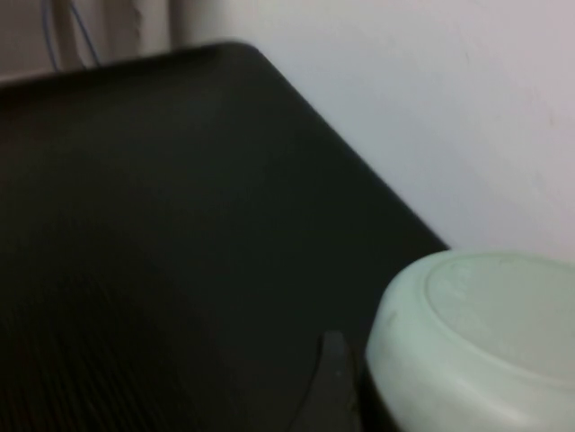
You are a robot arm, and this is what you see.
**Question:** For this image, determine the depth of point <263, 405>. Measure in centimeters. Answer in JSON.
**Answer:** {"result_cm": 27.5}

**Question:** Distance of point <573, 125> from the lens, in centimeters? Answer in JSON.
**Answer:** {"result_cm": 31.2}

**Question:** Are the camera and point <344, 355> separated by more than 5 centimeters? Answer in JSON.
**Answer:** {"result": true}

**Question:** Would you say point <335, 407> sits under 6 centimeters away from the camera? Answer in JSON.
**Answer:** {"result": false}

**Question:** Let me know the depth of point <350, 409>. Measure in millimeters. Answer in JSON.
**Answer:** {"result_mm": 83}

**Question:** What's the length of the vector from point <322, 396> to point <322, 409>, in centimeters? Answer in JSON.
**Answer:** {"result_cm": 0.4}

